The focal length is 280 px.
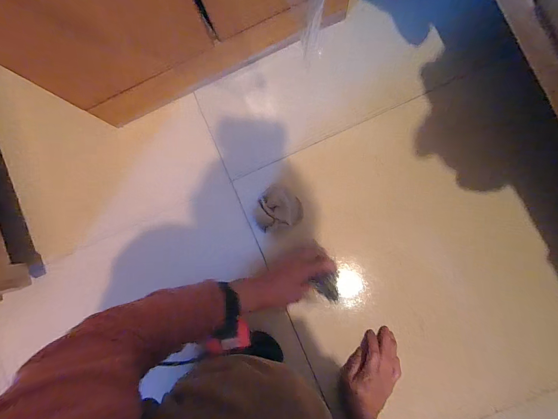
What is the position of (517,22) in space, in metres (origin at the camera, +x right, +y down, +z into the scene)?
(0.344, -0.270, 0.407)

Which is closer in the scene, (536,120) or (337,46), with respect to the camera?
(536,120)

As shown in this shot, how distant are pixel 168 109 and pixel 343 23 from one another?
0.41 metres

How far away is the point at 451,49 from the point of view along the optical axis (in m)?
0.55

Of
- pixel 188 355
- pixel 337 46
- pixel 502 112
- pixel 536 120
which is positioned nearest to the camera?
pixel 188 355

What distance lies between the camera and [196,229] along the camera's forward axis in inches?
22.98

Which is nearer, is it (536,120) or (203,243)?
(536,120)

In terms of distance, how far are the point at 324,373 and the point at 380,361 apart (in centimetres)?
10.7

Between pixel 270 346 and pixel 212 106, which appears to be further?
pixel 212 106

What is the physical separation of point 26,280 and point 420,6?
0.96 metres

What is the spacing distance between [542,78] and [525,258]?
0.41m

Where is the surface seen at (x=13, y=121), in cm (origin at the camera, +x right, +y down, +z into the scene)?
(-59.8, -19.9, 63.3)

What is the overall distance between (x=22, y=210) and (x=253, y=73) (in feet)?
1.90

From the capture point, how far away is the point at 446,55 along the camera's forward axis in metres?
0.55

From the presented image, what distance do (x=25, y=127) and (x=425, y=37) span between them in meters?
0.88

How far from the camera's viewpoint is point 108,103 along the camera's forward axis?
510 millimetres

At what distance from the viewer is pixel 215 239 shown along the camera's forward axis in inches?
22.67

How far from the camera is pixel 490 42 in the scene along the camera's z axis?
0.45 m

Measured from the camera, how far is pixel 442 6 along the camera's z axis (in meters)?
0.56

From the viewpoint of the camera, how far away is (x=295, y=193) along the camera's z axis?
1.802ft

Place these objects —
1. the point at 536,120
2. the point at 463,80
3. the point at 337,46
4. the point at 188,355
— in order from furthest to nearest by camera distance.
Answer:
the point at 337,46
the point at 463,80
the point at 536,120
the point at 188,355

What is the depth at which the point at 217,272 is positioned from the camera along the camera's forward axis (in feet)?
1.85

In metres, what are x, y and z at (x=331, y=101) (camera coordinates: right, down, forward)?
(0.113, -0.234, 0.611)
